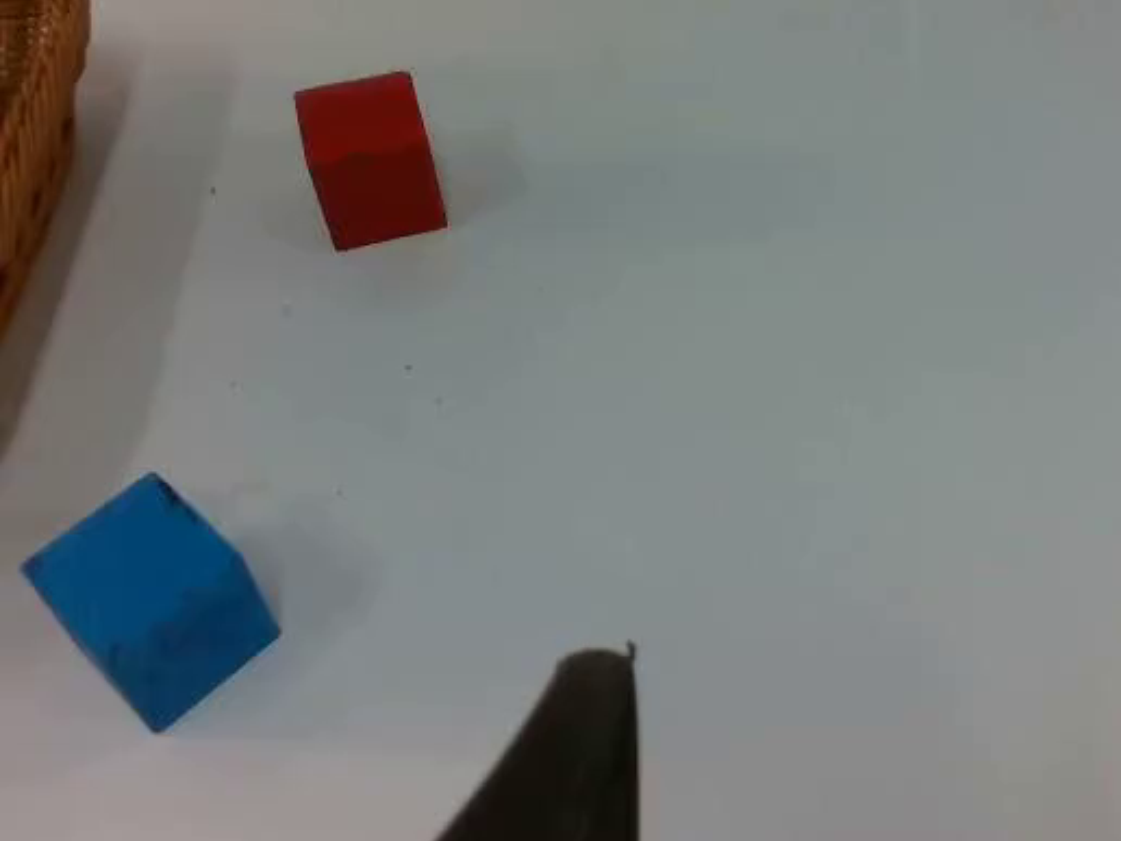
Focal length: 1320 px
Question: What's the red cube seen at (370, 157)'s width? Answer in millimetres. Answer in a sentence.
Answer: The width across the red cube seen at (370, 157) works out to 47 mm.

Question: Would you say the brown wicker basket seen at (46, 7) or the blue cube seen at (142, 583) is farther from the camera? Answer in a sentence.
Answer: Of the brown wicker basket seen at (46, 7) and the blue cube seen at (142, 583), the camera is farther from the brown wicker basket.

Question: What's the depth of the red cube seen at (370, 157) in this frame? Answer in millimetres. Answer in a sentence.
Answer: The camera is separated from the red cube seen at (370, 157) by 530 mm.

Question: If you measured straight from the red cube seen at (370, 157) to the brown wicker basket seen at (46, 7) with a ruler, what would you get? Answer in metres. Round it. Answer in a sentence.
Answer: Taking depth into account, the red cube seen at (370, 157) and the brown wicker basket seen at (46, 7) are 0.18 m apart.

